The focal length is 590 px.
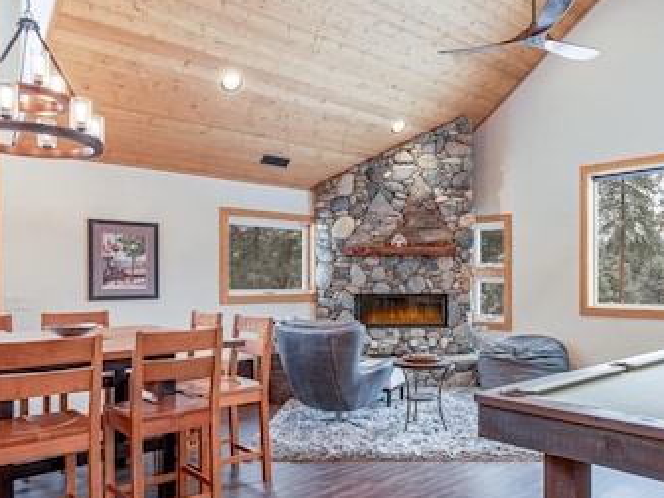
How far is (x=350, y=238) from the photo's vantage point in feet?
25.0

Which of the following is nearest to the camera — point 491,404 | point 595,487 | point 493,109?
point 491,404

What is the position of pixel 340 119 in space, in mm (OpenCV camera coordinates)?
(130, -1384, 6693)

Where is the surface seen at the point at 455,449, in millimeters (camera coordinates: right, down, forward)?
(967, 1571, 4401)

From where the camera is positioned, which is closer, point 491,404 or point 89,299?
point 491,404

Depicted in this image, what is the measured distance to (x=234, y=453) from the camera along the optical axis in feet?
13.7

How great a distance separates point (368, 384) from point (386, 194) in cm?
302

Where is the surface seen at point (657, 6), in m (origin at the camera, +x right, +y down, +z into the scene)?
(3.36, -2.48, 6.04)

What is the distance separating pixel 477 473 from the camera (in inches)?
155

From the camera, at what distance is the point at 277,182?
7.52m

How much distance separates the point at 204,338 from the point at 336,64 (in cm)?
351

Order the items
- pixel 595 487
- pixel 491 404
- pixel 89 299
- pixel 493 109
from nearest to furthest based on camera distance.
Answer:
pixel 491 404 → pixel 595 487 → pixel 89 299 → pixel 493 109

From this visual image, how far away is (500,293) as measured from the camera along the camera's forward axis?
740 centimetres

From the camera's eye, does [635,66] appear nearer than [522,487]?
No

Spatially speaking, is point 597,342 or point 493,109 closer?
point 597,342

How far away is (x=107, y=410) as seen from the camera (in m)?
3.37

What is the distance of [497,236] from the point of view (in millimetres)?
7524

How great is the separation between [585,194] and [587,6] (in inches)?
80.6

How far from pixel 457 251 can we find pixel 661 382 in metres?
4.55

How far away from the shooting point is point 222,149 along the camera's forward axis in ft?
21.6

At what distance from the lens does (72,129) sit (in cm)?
342

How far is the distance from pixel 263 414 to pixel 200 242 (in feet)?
10.7

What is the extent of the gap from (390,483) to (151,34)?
3887 mm
